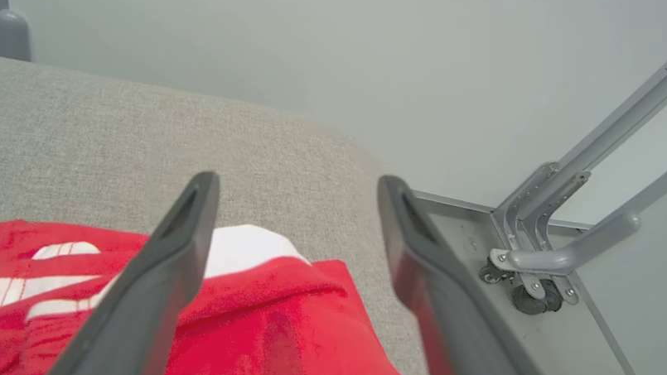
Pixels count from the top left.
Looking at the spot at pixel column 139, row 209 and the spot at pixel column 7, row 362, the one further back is the spot at pixel column 139, row 209.
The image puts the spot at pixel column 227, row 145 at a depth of 33.0 centimeters.
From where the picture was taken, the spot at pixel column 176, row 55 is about 58.9 centimeters away.
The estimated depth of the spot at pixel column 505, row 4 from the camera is 59.4 centimeters.
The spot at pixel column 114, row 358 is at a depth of 6.1 centimeters.
